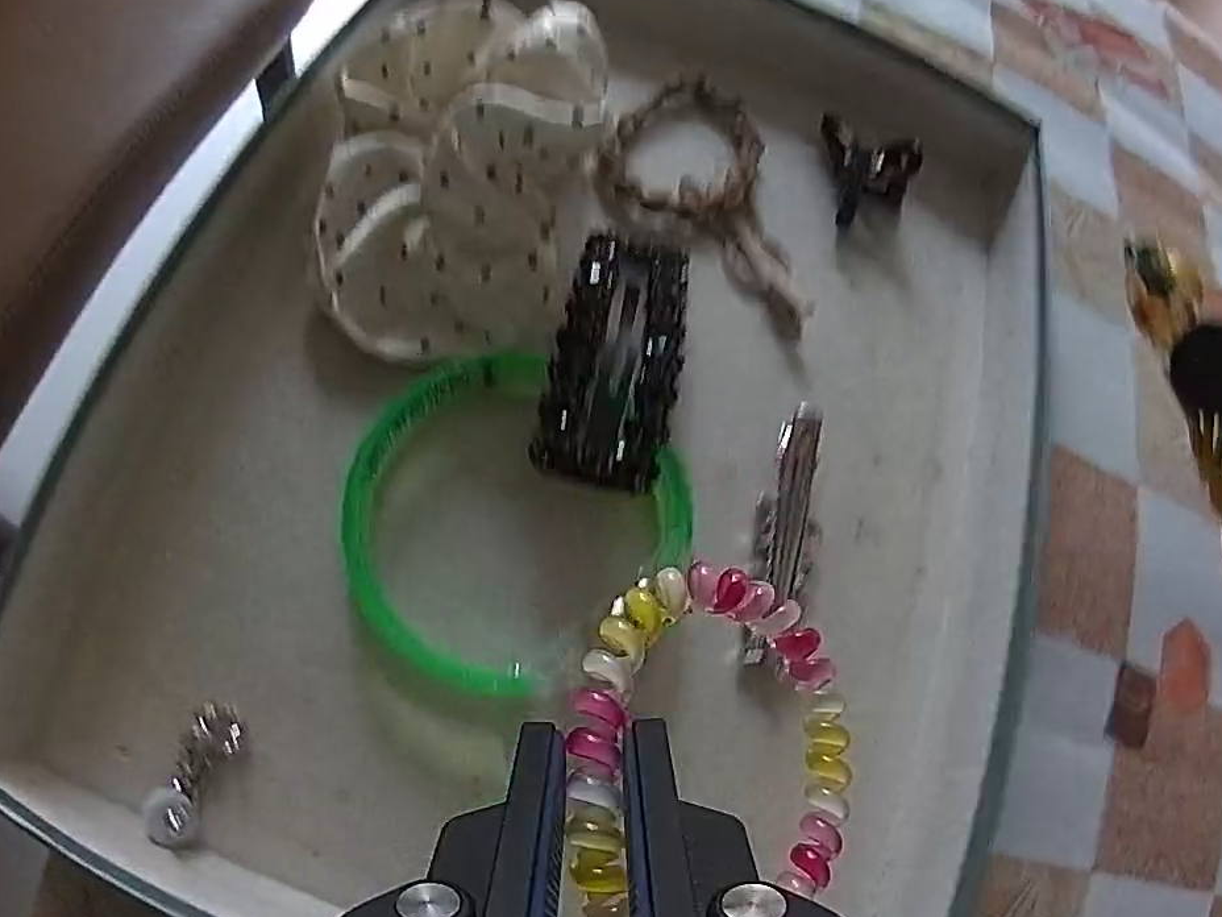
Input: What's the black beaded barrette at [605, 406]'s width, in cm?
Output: My estimate is 2.9 cm.
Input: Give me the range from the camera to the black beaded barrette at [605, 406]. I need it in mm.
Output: I'd say 175 mm.
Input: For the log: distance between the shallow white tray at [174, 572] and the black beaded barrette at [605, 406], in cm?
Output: 10.6 cm
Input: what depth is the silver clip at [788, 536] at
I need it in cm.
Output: About 19.1 cm.
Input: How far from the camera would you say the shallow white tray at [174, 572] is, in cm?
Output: It's 16.9 cm away.
